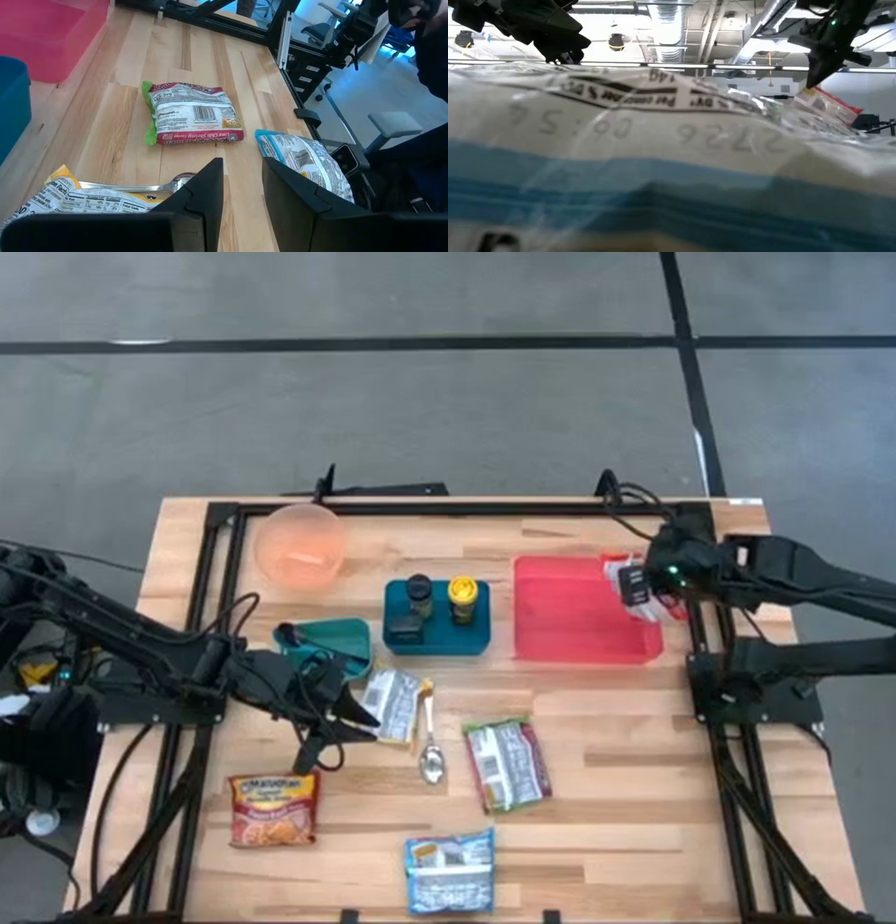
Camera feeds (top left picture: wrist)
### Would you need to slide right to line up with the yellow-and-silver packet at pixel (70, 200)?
No

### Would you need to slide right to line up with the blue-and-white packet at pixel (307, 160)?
Yes

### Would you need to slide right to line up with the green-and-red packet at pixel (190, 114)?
No

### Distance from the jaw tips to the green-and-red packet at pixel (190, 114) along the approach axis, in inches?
~7.6 in

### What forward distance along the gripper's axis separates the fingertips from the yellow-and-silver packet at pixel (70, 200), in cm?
~5.9 cm

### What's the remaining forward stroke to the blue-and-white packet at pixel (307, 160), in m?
~0.182 m

